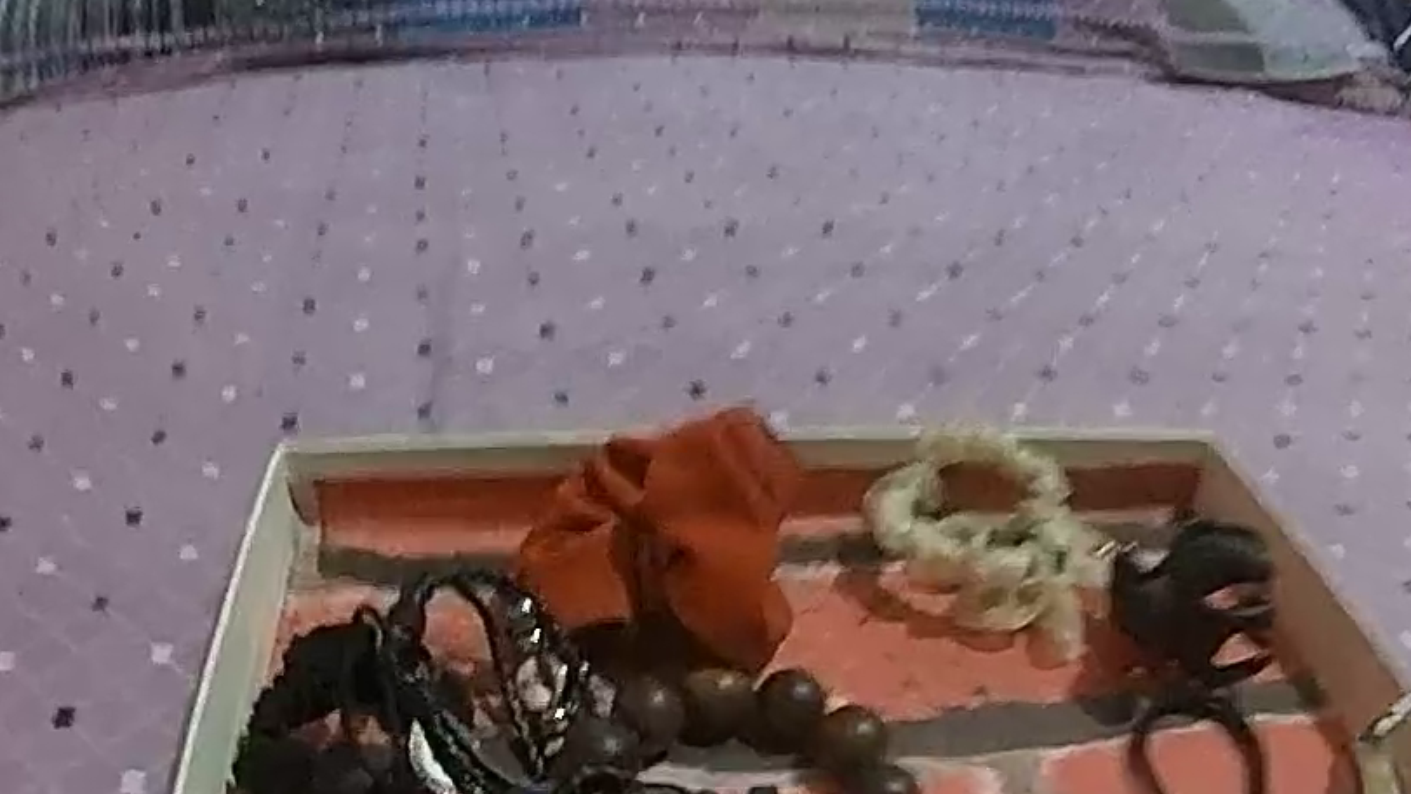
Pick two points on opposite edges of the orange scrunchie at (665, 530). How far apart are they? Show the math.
Actual size: about 5.5 cm
Edges: (646, 620), (695, 420)
Size in the image = sqrt((695 - 646)^2 + (620 - 420)^2) = 206 px
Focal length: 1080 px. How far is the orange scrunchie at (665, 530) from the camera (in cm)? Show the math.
Distance from the camera = focal length * actual size / size in the image = 1080 * 5.5 / 206 = 28.8 cm
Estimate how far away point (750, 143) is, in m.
0.689
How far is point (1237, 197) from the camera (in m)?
0.706
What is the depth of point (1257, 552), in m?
0.279
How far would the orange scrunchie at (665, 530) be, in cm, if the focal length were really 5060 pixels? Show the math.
Distance from the camera = focal length * actual size / size in the image = 5060 * 5.5 / 206 = 135.1 cm
